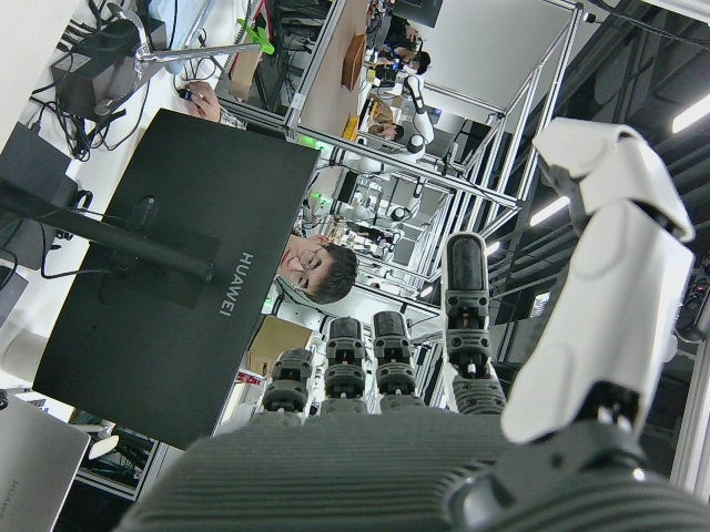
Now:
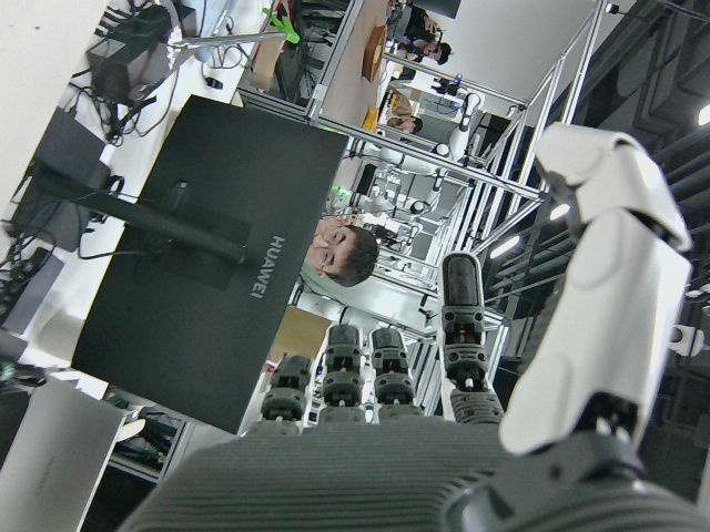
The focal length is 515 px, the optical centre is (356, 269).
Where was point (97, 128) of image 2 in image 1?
[62, 143]
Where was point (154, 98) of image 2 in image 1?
[123, 111]
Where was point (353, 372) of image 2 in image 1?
moved
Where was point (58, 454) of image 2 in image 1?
[22, 478]
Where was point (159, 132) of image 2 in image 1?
[128, 146]
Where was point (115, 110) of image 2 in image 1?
[82, 124]
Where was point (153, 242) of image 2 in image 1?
[120, 259]
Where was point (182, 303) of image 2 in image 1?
[149, 321]
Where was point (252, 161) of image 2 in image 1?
[222, 176]
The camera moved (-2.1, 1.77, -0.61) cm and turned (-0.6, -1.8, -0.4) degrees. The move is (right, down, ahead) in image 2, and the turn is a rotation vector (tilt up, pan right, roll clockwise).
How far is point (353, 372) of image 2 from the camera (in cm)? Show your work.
Match in image 1: it moved, so can't triangulate
Depth by eye ≈ 21.9 cm
